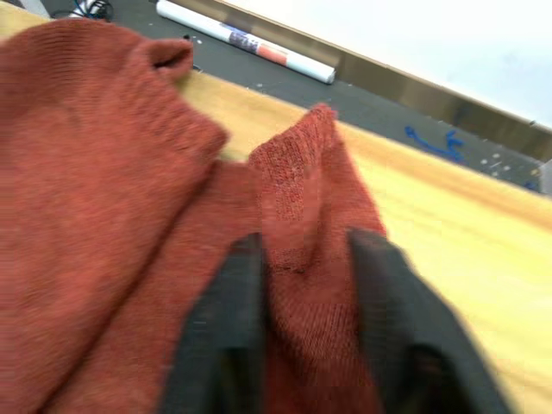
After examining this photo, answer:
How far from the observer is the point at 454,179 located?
0.129 m

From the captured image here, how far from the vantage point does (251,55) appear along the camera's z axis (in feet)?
3.211

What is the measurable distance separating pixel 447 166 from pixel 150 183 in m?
0.109

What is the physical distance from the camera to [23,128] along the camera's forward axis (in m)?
0.107

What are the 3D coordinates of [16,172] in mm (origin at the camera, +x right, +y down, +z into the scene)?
(-75, -10, 98)

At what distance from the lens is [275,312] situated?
85 mm

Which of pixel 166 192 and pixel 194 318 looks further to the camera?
pixel 166 192

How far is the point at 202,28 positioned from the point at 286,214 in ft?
3.531

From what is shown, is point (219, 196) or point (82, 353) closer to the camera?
point (82, 353)

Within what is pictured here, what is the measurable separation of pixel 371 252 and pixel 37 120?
111mm

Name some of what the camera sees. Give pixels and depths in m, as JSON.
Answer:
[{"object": "white tube", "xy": [246, 41], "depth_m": 0.975}]

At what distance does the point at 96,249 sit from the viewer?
3.42 inches

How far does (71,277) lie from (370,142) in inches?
4.20

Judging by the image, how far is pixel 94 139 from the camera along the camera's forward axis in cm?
10.4

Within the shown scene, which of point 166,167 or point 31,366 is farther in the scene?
point 166,167

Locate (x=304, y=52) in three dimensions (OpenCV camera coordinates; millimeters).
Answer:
(88, -440, 946)

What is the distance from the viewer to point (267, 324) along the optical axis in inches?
3.32

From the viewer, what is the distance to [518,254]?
11.7 cm
